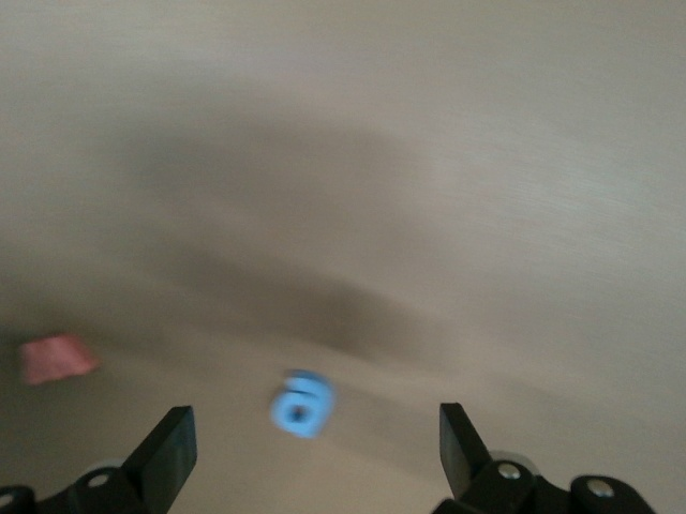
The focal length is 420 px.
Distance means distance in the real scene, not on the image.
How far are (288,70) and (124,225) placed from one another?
0.364 feet

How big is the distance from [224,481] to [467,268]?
0.598 feet

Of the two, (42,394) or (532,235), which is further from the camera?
(42,394)

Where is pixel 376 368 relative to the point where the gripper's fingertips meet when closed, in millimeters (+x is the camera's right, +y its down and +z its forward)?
(27, -3, 49)

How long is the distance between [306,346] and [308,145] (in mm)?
100

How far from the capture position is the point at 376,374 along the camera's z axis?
0.21 meters

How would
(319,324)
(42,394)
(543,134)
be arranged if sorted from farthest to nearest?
(42,394), (319,324), (543,134)

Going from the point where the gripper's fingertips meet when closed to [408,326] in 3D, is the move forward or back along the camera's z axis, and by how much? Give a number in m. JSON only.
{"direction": "forward", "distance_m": 0.042}

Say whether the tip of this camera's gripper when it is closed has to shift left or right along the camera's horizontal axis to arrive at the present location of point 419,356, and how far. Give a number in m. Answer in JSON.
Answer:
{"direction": "right", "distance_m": 0.048}

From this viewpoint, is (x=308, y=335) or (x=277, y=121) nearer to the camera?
(x=277, y=121)

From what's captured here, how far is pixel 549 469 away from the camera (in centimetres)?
21.8

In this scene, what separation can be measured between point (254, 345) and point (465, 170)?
13.5cm

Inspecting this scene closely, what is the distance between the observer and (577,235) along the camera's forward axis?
0.621 ft

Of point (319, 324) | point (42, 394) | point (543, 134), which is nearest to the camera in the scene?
point (543, 134)

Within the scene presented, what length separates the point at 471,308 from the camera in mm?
201

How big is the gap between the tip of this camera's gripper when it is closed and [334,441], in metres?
0.07

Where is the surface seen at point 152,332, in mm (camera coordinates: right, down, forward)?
(-102, 39, 219)

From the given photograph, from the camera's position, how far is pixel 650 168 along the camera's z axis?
18.0cm

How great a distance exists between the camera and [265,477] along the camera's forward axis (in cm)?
23.4

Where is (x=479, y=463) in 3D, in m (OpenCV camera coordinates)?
(0.037, 0.056, 0.112)

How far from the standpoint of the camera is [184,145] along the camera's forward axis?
0.20 m

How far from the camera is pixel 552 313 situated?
19.9cm

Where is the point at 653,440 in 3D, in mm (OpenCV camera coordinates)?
(157, 93, 209)

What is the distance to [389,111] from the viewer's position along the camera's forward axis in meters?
0.18

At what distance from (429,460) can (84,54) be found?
26.4cm

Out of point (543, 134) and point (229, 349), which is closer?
point (543, 134)

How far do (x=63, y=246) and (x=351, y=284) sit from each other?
0.15 m
